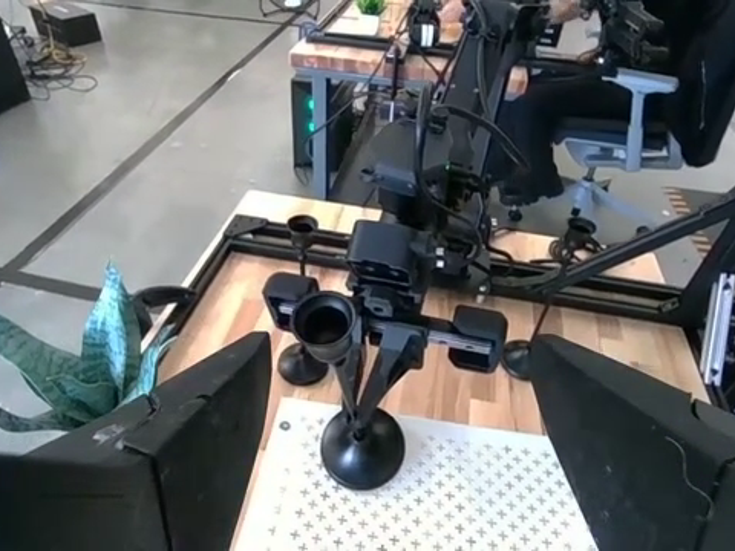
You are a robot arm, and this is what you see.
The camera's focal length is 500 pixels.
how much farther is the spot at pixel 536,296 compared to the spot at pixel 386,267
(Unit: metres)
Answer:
About 0.432 meters.
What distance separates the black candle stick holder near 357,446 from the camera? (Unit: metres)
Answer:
About 0.393 meters.
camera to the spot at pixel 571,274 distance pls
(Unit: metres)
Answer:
About 0.743 meters.
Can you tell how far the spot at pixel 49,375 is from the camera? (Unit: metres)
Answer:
About 0.424 meters.
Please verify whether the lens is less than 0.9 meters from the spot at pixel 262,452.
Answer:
Yes.
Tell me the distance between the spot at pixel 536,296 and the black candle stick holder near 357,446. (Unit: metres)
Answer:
About 0.485 meters.
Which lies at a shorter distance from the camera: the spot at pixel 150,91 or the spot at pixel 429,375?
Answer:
The spot at pixel 429,375.
